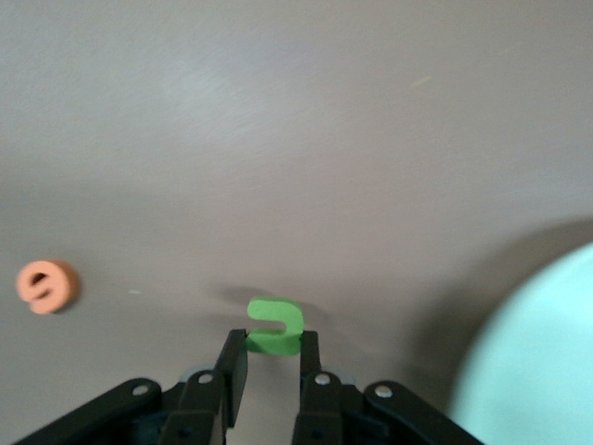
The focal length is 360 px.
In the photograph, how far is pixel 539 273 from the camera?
16.9 cm

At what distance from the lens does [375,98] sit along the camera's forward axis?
0.171m

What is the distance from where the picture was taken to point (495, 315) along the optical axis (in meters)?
0.171

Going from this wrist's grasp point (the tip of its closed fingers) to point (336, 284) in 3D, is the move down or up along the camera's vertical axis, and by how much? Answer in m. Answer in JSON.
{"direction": "up", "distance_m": 0.030}

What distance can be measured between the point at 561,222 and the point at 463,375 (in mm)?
87

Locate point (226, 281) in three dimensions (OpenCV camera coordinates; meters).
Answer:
(-0.036, 0.029, 0.179)

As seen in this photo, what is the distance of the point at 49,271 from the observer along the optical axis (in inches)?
7.01

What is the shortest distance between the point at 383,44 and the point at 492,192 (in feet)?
0.288

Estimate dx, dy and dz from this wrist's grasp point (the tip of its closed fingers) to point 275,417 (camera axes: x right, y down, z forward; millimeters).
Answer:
(-1, 39, 17)

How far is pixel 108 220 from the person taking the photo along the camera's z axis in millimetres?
181

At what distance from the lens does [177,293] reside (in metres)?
0.181

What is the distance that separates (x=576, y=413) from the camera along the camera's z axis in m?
0.166

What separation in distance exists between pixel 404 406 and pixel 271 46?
161 millimetres

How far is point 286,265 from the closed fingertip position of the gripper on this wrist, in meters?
0.042

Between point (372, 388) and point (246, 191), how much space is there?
10.5cm

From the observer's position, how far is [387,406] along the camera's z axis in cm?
10.3

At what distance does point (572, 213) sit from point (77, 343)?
254mm

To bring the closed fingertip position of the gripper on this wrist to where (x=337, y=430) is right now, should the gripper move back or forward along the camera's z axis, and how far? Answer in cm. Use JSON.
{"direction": "back", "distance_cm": 7.5}

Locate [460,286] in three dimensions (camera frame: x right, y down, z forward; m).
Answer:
(0.078, 0.030, 0.172)

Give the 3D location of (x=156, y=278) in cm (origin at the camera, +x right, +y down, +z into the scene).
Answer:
(-7.2, 2.8, 18.1)

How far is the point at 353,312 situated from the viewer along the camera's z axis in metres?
0.176

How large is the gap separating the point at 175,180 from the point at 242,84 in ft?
0.188
